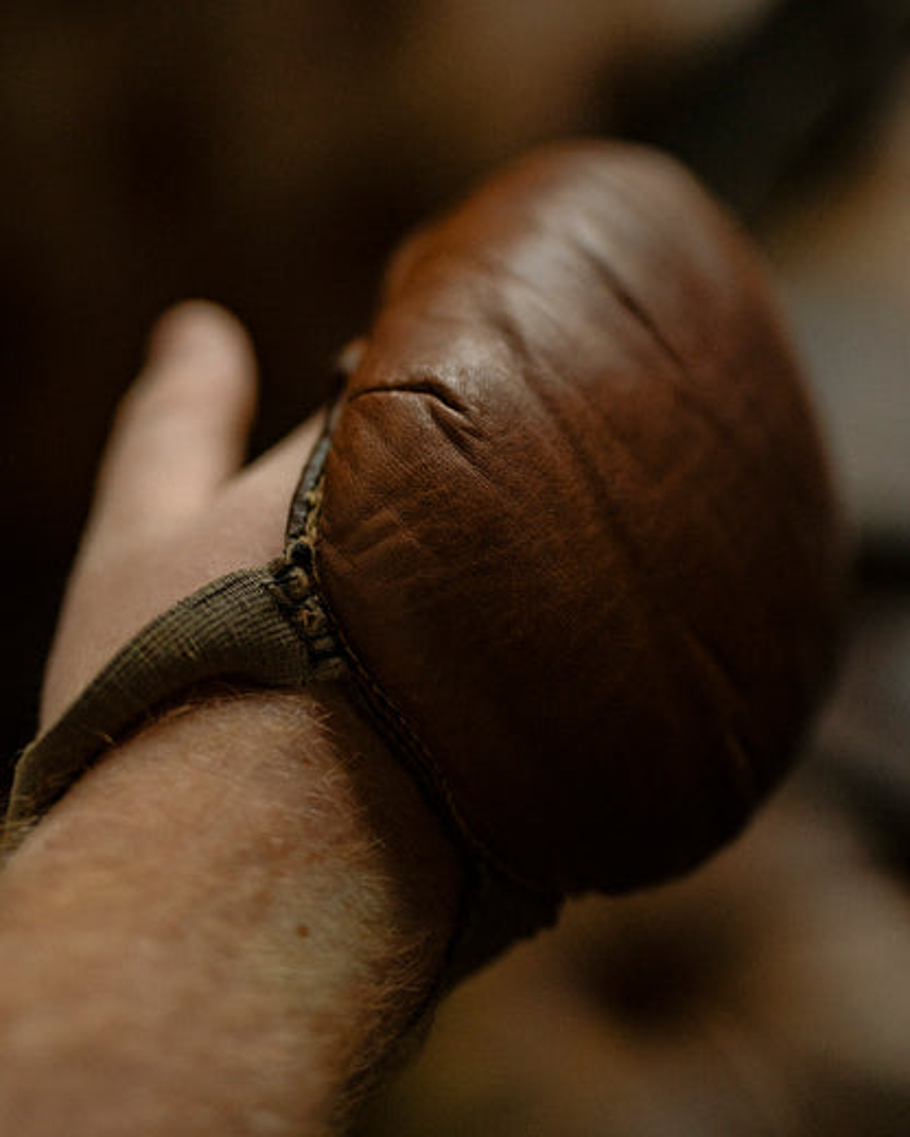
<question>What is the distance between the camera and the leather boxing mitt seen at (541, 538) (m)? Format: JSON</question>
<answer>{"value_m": 0.353}</answer>
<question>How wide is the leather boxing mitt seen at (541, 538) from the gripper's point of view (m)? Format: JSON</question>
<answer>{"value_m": 0.132}</answer>
